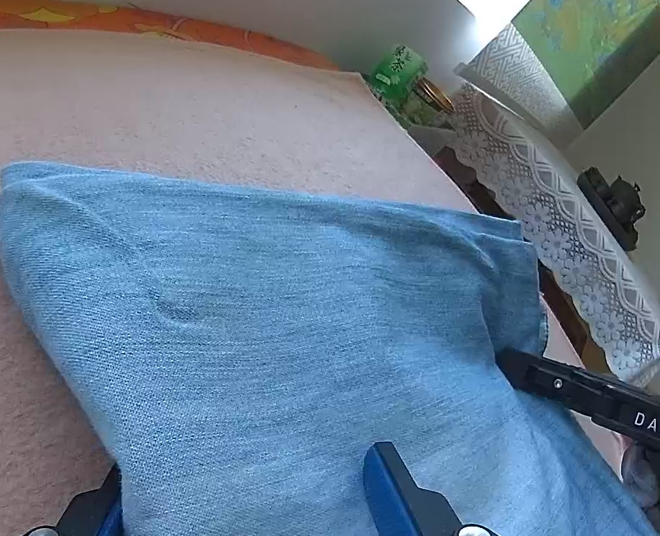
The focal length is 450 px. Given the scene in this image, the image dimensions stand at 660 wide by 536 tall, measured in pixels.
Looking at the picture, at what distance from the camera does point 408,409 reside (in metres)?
0.15

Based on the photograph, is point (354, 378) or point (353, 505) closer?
point (353, 505)

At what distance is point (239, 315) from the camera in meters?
0.13

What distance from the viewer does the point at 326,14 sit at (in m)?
0.52

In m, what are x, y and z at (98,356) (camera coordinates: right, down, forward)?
(-0.056, 0.020, 0.096)

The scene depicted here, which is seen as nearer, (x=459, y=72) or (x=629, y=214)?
(x=459, y=72)

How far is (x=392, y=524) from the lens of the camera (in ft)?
0.29

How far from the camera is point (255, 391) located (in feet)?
0.39

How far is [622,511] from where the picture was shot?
0.623 ft

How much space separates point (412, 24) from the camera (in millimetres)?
631

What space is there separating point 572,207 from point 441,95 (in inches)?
14.67

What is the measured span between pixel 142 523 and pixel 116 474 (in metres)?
0.02

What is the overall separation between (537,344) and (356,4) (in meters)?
0.50

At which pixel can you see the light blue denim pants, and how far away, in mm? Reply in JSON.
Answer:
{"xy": [270, 348], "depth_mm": 130}

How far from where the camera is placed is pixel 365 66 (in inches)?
26.09

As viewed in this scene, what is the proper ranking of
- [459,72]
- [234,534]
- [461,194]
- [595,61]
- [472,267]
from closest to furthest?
1. [234,534]
2. [472,267]
3. [461,194]
4. [459,72]
5. [595,61]

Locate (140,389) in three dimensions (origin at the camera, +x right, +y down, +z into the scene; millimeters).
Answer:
(-45, 29, 97)

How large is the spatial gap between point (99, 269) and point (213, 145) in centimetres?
16.1
